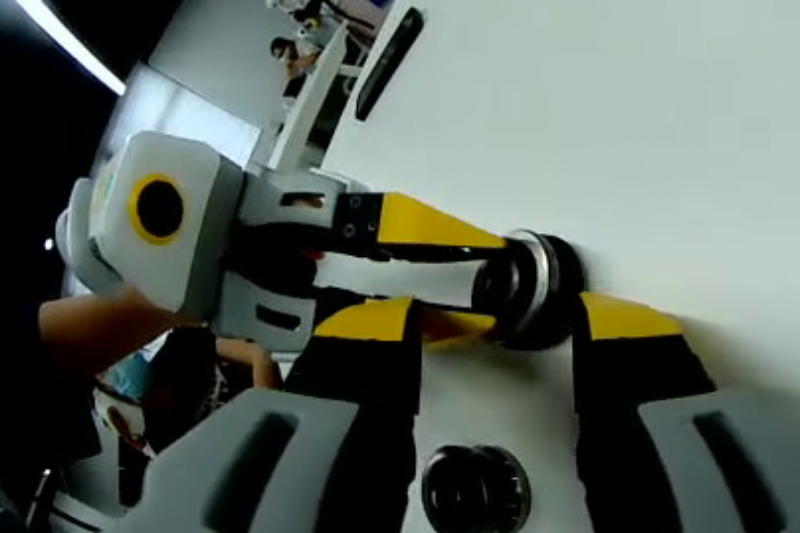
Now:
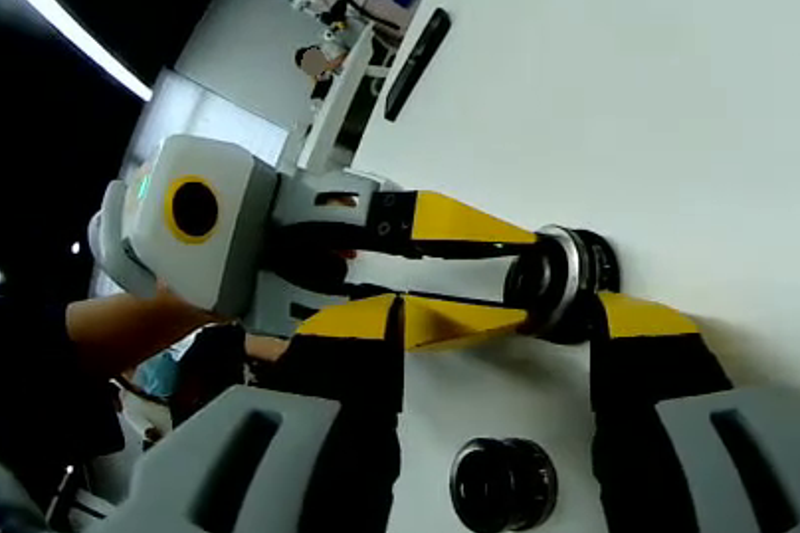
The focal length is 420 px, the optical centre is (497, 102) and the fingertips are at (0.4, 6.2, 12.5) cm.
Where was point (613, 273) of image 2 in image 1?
[579, 279]
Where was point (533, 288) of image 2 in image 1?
[502, 293]
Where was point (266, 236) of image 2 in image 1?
[232, 237]
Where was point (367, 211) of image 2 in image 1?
[333, 212]
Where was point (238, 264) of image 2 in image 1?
[204, 265]
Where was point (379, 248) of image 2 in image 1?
[345, 250]
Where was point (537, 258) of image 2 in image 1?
[506, 263]
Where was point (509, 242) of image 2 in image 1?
[477, 246]
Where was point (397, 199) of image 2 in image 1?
[363, 200]
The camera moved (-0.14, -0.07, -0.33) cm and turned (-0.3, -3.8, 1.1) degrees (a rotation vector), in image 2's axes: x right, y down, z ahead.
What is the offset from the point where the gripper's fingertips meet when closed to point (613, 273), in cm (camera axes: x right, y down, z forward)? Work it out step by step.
Match in image 1: (579, 279)
Lens distortion: too large to triangulate
Depth ~ 12.8 cm
Right of the camera ~ 3.9 cm
Down from the camera ~ 5.7 cm
Offset = (right, down, depth) - fingertips = (3.9, 5.7, 12.8) - (0.4, 6.2, 12.5) = (3.5, -0.5, 0.3) cm
Between the fingers? maybe
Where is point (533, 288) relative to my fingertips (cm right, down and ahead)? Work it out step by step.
Match in image 1: (502, 293)
Lens distortion: small
Corrected for the turn = (502, 293) rotated by (0.3, 3.8, -1.1) degrees = (534, 291)
Shift in y = 291 - 288 = 3 px, too small to triangulate
Depth ~ 13.1 cm
Right of the camera ~ 1.2 cm
Down from the camera ~ 6.2 cm
Offset = (right, down, depth) - fingertips = (1.2, 6.2, 13.1) - (0.4, 6.2, 12.5) = (0.8, 0.0, 0.6) cm
Between the fingers? maybe
